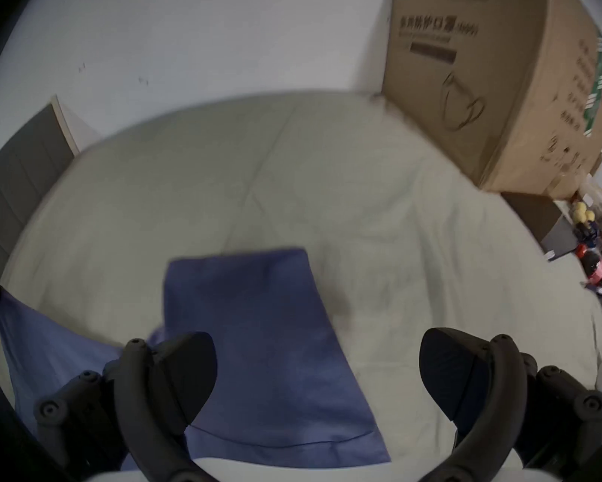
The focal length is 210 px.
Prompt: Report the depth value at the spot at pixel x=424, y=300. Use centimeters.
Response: Close to 18cm.

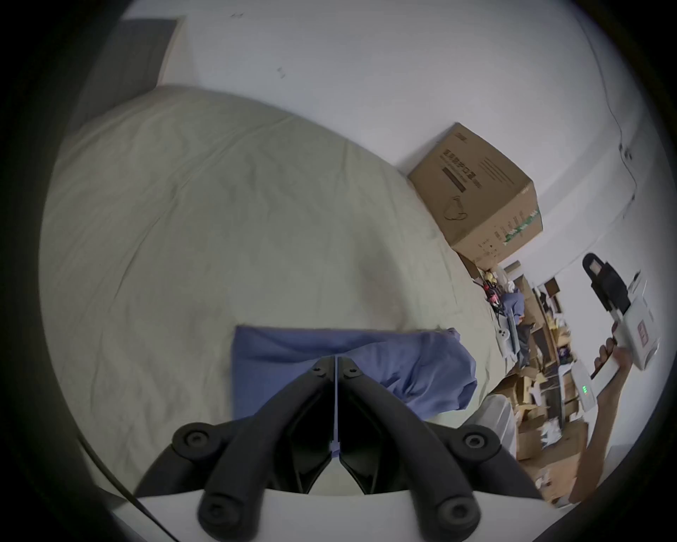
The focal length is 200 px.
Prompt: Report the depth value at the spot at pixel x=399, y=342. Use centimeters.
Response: Close to 28cm.

